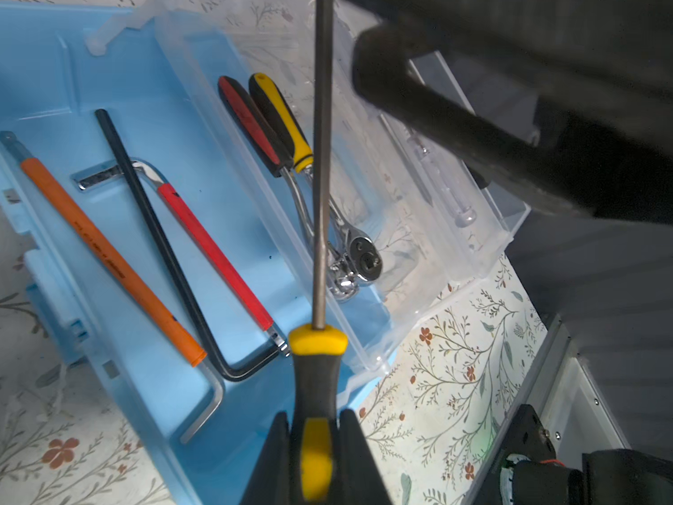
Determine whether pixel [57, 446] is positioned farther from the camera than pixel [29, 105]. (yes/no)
no
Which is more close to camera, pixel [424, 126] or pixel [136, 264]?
pixel [424, 126]
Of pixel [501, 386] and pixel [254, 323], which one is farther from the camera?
pixel [501, 386]
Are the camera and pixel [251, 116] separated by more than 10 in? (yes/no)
no
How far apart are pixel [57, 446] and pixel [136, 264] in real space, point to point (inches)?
4 in
